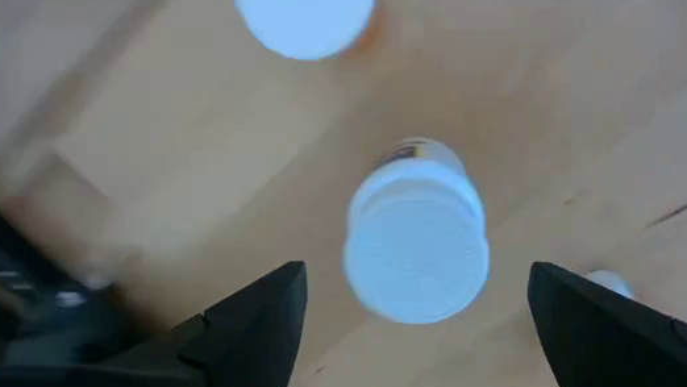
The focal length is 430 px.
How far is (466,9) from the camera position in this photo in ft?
0.636

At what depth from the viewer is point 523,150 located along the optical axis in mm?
207

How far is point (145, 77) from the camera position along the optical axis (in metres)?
0.224

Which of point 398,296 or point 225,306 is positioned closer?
point 225,306

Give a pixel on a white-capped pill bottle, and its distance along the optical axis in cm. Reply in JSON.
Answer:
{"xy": [416, 240], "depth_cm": 12.8}

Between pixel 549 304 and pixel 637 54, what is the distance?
160 mm

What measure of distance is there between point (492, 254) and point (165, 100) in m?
0.191

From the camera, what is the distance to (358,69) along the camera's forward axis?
208 mm

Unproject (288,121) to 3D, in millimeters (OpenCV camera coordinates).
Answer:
(-27, -36, 220)

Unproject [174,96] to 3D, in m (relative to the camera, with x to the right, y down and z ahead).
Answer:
(-0.087, -0.050, 0.225)

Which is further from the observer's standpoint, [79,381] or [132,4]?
[132,4]

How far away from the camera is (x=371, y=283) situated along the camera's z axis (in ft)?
0.434

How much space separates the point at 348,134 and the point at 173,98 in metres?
0.093

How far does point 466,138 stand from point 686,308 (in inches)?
6.03

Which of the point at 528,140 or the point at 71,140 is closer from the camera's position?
the point at 528,140

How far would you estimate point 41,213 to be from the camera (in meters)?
0.256

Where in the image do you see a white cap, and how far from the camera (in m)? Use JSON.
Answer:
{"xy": [304, 7], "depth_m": 0.143}

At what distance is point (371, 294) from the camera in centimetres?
13.3

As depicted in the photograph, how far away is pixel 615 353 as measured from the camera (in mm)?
68
